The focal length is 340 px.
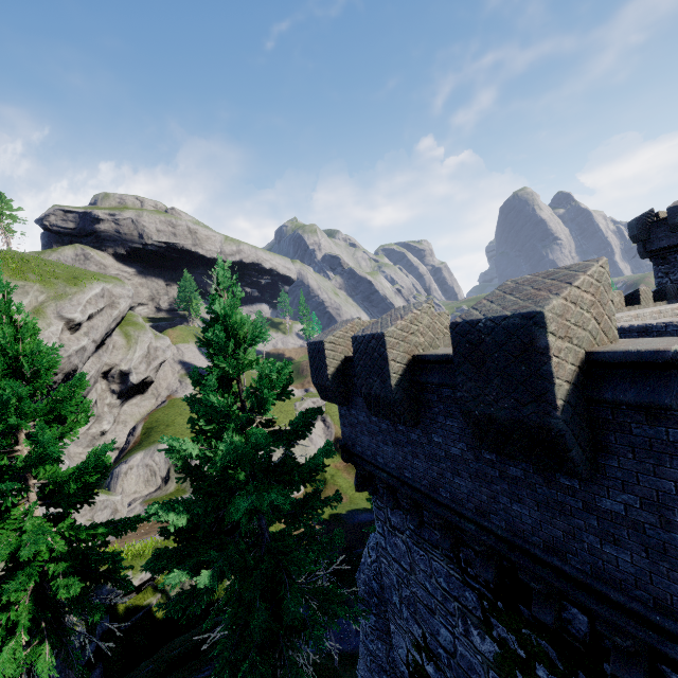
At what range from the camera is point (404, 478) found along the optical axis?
693 cm

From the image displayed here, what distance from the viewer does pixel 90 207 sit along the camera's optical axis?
253ft

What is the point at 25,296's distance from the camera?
32.2 meters

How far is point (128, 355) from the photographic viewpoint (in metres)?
47.2

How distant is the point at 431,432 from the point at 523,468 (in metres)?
1.80

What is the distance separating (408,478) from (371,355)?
8.60 feet

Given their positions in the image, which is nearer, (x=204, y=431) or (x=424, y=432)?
(x=424, y=432)

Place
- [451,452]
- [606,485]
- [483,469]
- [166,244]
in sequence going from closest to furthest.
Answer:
[606,485], [483,469], [451,452], [166,244]

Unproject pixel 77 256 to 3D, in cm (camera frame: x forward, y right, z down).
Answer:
(6525, -5026, -1580)

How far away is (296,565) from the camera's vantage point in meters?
8.21

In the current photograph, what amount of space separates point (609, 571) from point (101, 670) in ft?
69.2

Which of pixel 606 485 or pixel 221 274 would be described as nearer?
pixel 606 485

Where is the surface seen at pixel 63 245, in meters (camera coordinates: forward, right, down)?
(71.31, -58.05, -19.72)

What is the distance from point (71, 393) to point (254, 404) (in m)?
5.63

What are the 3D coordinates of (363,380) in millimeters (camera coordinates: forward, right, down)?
(6992, 513, 863)

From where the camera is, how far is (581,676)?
4.57m

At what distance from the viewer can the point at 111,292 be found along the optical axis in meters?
41.6

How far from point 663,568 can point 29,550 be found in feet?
35.8

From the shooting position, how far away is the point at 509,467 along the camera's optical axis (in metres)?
4.60

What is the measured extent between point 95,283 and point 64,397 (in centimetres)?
3548

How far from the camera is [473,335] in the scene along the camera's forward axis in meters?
4.20

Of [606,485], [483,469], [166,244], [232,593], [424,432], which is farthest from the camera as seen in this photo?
[166,244]

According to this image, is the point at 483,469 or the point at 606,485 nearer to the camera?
the point at 606,485
